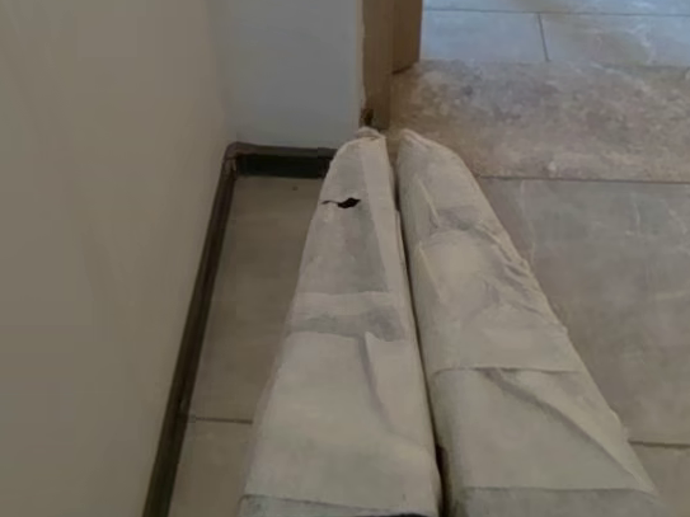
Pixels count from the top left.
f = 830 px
Quick check: how far is point <12, 64> from point <149, 90> (inches)? Answer in a sentence.
The Euclidean distance from point <12, 64> to point <149, 90> measures 10.2 inches.
Is point <69, 186> nearer the camera than point <618, 47>, or is it the reverse? Answer in a sentence.
When point <69, 186> and point <618, 47> are compared by distance to the camera, the closer is point <69, 186>.
What depth would a depth sensor at the camera report for point <18, 438> (inches)? Answer in a sentence.
From where the picture was taken, point <18, 438> is about 18.9 inches away.
Looking at this photo, is point <12, 64> farther from the camera than point <125, 238>?
No.
Is the camera more than 10 inches away from point <173, 103>?
Yes.
